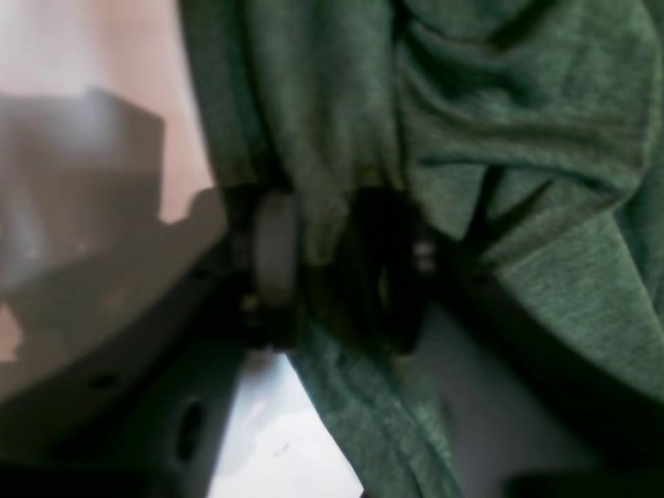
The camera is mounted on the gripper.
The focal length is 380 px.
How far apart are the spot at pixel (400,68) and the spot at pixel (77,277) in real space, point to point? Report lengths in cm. ~10.0 centimetres.
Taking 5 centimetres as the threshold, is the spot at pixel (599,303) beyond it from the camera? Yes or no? Yes.
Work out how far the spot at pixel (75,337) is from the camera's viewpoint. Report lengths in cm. ~10.6 centimetres.
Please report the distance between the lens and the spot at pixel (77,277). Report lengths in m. ~0.101 metres.
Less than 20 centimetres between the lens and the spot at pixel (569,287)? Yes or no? Yes.
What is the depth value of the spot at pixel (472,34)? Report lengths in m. ~0.092 metres.
